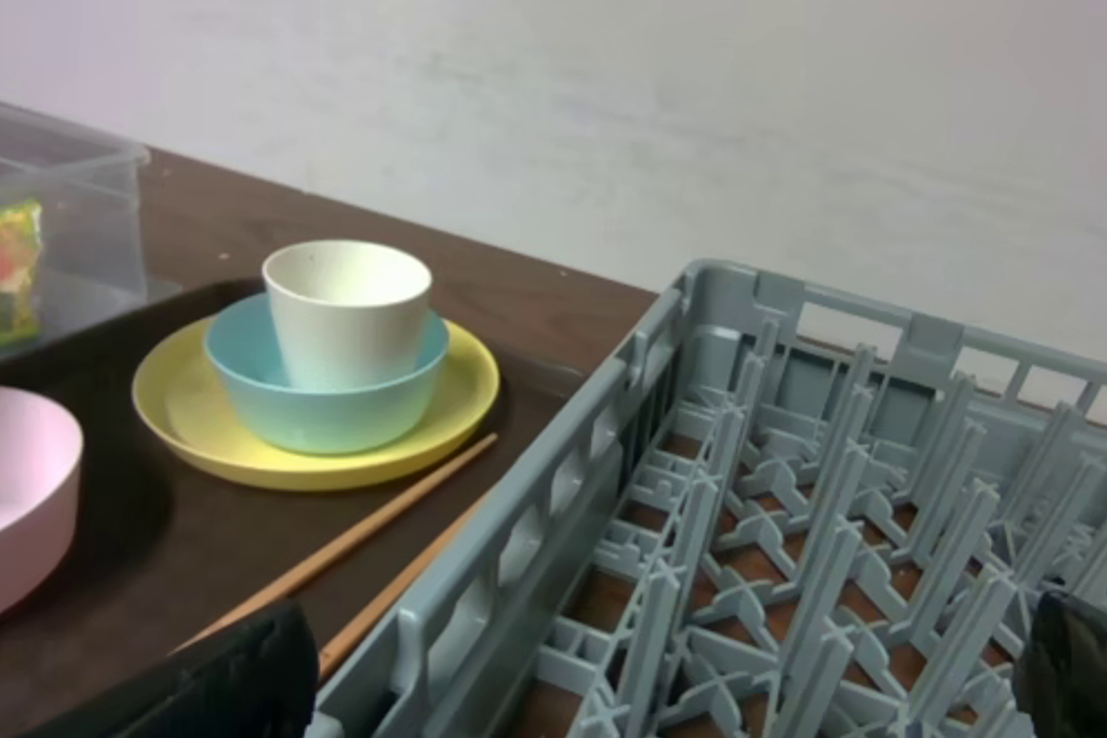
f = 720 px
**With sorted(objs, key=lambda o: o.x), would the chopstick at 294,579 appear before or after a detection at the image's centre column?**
before

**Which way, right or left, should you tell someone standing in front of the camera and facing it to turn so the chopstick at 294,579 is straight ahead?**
right

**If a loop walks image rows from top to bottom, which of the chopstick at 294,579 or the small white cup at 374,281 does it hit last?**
the chopstick

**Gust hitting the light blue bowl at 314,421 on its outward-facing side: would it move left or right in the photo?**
right

